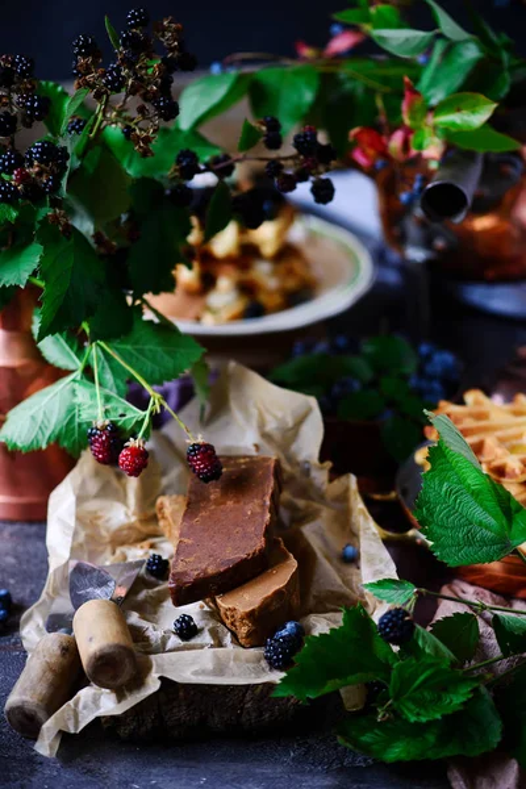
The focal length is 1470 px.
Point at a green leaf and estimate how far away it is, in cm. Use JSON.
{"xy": [428, 734], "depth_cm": 71.1}
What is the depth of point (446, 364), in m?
1.02
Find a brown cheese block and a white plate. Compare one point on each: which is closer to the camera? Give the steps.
Brown cheese block: pixel (225, 529), depth ≈ 81.2 cm
White plate: pixel (329, 272), depth ≈ 117.9 cm
Depths: 81.2 < 117.9
Closer to the camera: brown cheese block
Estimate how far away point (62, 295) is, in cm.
79.0
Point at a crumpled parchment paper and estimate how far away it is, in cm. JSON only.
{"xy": [134, 531], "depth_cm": 87.6}
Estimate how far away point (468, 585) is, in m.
0.85
